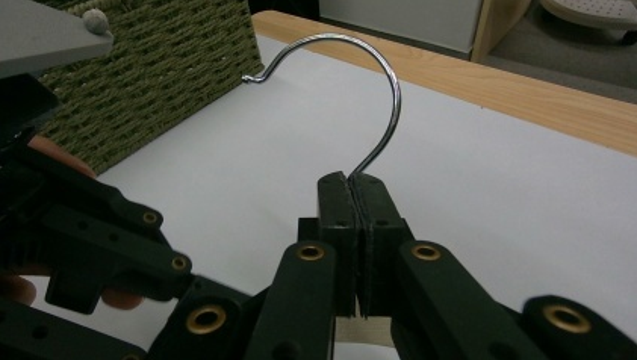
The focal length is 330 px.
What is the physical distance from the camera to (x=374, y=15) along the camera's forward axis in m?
1.444

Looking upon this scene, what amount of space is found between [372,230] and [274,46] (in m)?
0.376

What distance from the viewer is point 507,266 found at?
0.623 feet

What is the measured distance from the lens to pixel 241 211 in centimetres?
24.3

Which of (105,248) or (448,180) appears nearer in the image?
(105,248)

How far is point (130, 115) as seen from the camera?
11.23 inches

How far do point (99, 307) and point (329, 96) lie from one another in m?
0.250

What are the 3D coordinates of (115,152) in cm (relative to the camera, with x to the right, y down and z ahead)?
(-18.0, -2.5, 29.0)

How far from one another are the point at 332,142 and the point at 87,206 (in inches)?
7.93

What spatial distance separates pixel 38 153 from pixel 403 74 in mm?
334

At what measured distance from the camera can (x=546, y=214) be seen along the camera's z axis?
20.9 centimetres

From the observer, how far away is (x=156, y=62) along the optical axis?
281 mm

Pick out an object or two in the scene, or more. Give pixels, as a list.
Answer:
- hook (397, 97)

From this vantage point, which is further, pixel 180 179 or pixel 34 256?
pixel 180 179

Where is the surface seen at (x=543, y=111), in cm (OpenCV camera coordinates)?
(20.7, -6.3, 29.9)

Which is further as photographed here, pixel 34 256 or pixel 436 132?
pixel 436 132

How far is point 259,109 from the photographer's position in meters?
0.324

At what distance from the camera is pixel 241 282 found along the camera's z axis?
8.08 inches
